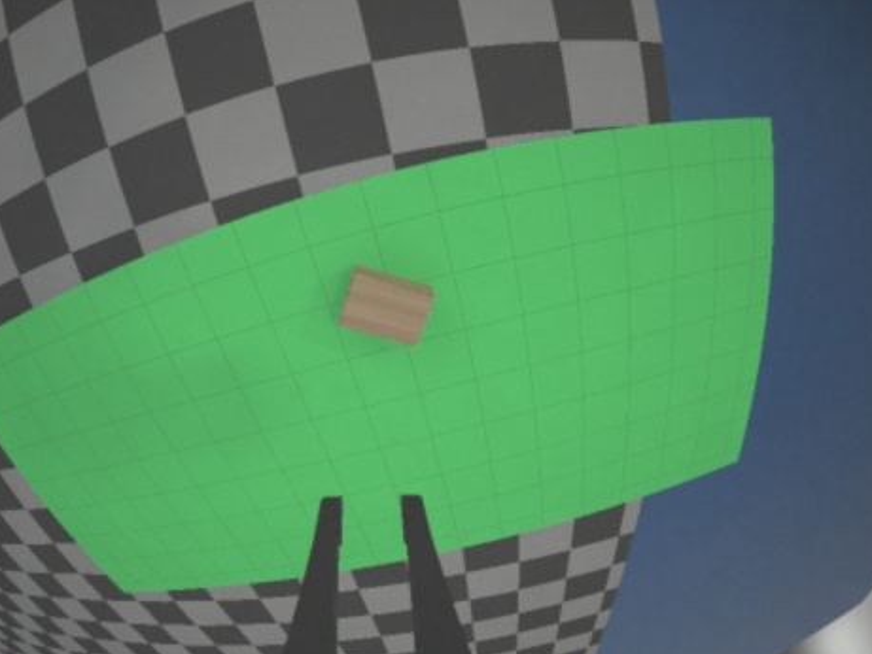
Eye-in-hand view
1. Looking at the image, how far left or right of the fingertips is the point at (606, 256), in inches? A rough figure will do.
right by 6 inches
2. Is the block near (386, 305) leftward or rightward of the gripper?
right
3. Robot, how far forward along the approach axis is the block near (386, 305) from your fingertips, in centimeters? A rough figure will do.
16 centimeters
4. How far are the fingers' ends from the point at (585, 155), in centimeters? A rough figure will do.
24 centimeters
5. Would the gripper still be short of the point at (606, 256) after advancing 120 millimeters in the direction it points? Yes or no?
yes
